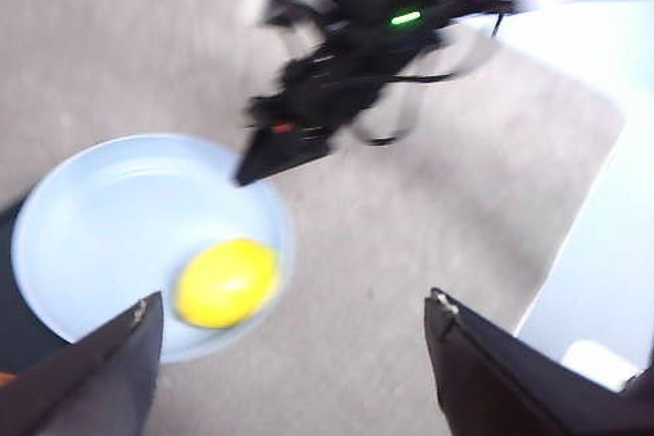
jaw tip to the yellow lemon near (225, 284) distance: 38.0 cm
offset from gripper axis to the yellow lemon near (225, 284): left: 5.9 cm, down: 18.0 cm
